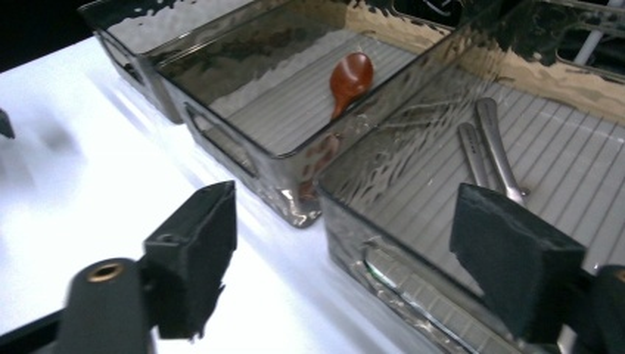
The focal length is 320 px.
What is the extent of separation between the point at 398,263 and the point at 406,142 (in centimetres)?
11.3

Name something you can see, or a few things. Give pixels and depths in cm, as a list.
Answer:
- red-brown spoon (351, 75): 30.9 cm

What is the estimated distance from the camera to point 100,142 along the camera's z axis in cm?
31.8

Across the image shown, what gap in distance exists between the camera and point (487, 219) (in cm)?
8.2

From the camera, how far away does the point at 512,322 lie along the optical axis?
2.92 inches

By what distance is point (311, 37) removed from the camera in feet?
1.229

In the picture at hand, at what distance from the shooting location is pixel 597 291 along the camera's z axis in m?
0.060

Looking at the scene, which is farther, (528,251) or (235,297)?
(235,297)

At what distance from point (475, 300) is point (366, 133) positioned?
107 millimetres

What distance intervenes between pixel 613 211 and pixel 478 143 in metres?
0.095

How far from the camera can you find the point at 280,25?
33.8 cm

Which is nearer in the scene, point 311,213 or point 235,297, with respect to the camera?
point 235,297

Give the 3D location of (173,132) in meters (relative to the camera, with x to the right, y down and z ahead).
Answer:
(-0.137, -0.044, 0.314)

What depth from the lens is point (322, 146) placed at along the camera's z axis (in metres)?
0.183

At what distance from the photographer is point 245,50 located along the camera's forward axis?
32.2 cm

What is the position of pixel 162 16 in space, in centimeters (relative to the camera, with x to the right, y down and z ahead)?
(-18.6, -20.0, 39.7)

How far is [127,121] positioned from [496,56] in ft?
1.193

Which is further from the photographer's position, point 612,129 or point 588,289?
point 612,129
